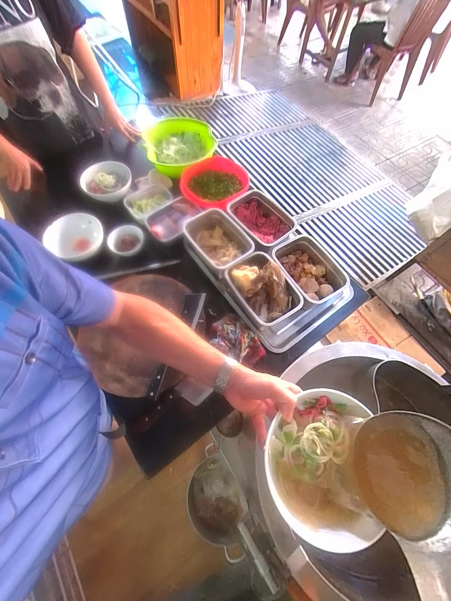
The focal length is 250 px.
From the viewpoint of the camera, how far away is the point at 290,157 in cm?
206.0

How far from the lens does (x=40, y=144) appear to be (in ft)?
2.716

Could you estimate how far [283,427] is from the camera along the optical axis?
392 millimetres

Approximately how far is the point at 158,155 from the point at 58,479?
0.972 meters

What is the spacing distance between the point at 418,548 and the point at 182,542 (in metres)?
1.099

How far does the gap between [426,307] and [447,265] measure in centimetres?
29.8

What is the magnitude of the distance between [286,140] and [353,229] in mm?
1038

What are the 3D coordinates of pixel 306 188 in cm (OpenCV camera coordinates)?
(63.2, -88.1, 193.5)

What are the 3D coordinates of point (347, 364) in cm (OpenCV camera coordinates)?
(31.0, 16.2, 62.4)

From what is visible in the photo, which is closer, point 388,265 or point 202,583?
point 202,583

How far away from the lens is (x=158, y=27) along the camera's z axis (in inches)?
74.75

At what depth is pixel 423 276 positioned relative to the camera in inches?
72.97

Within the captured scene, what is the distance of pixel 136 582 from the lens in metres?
0.972

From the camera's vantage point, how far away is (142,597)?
37.20 inches

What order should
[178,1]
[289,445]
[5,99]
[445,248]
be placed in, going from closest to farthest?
[289,445] → [5,99] → [445,248] → [178,1]

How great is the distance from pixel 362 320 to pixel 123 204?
4.473 ft

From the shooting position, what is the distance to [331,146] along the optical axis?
2308 mm

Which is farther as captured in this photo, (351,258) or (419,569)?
(351,258)

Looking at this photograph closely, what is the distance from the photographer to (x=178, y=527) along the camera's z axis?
1049mm

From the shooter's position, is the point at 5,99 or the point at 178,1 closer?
the point at 5,99

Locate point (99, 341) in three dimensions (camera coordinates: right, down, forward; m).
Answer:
(-0.327, 0.105, 0.637)

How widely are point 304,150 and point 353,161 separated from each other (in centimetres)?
49.9

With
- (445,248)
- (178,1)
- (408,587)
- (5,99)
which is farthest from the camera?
(178,1)
